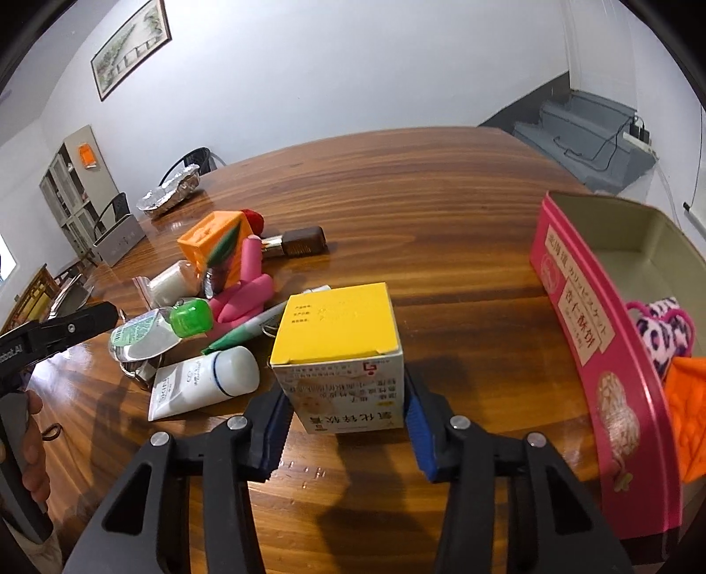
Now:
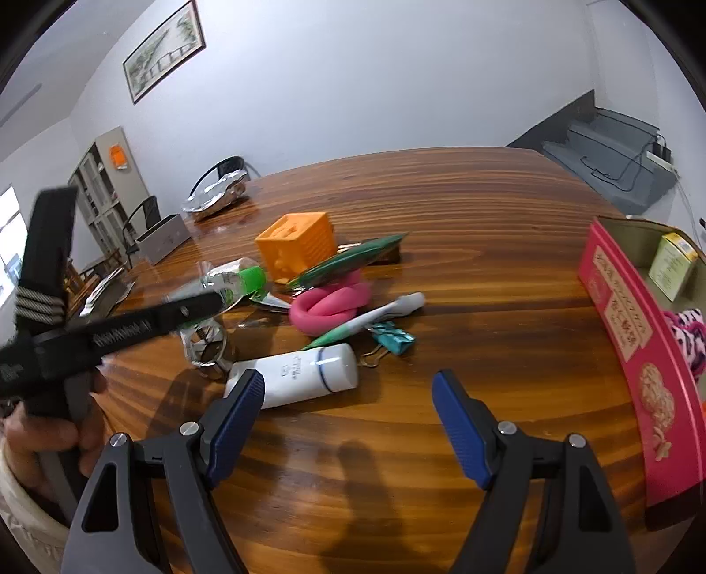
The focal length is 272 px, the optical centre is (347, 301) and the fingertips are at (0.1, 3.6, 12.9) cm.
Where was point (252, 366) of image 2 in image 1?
[170, 372]
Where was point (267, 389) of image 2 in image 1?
[176, 395]
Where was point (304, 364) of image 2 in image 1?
[202, 369]
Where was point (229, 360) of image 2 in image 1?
[154, 366]
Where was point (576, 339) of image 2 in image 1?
[520, 336]
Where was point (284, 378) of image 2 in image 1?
[189, 383]
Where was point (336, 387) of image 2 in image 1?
[232, 392]
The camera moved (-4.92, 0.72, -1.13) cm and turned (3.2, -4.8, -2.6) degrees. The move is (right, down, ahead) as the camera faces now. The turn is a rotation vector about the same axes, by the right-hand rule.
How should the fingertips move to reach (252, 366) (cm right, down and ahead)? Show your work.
In image 1: (170, 372)
Lens distortion: too large to triangulate
Estimated depth ≈ 18.2 cm
Right of the camera ≈ -6.8 cm
Down from the camera ≈ 4.6 cm
From the fingertips = (right, down, depth) − fingertips = (-6.8, 4.6, 18.2) − (0.1, 3.6, 12.9) = (-6.9, 1.0, 5.3) cm
Between the fingers? no
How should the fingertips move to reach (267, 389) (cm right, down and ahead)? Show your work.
In image 1: (176, 395)
Lens distortion: too large to triangulate
Estimated depth ≈ 15.9 cm
Right of the camera ≈ -5.0 cm
Down from the camera ≈ 5.5 cm
From the fingertips = (right, down, depth) − fingertips = (-5.0, 5.5, 15.9) − (0.1, 3.6, 12.9) = (-5.1, 1.9, 3.0) cm
Between the fingers? no
